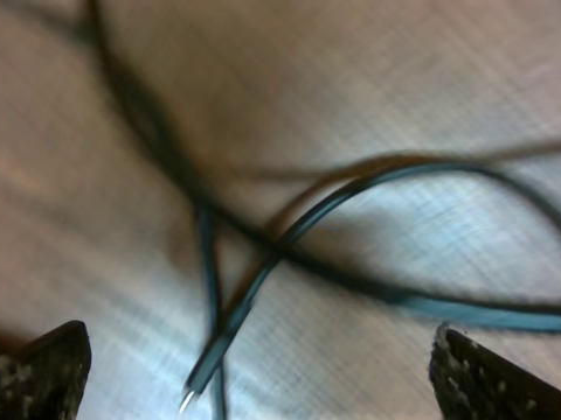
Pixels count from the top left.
(1) Give me the range from the camera to point x=53, y=296. Answer in millimetres.
Solution: 132 mm.
(2) From this vantage point, how far off is point x=397, y=344, in millimetres?
Solution: 132 mm.
(3) For this image, determine the depth of point x=178, y=182. Answer in millimetres.
Solution: 126 mm.
(4) I'd like the distance from the camera to point x=256, y=47. Answer in millimetres.
Solution: 120 mm.
